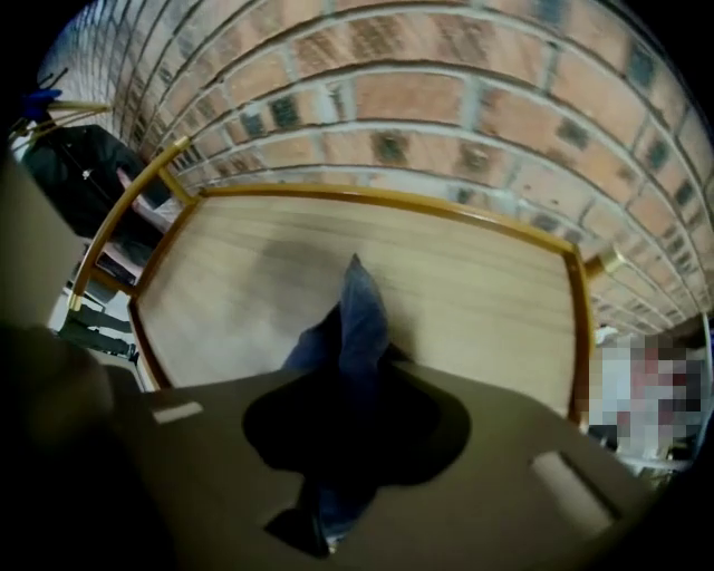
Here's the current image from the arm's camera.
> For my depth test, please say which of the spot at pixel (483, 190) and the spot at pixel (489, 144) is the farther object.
the spot at pixel (483, 190)
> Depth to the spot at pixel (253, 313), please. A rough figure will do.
13 centimetres
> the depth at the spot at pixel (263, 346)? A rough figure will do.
12 centimetres
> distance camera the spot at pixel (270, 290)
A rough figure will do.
14 centimetres
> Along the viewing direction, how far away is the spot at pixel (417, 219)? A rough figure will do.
15 centimetres
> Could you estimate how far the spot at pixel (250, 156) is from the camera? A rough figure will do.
24 centimetres
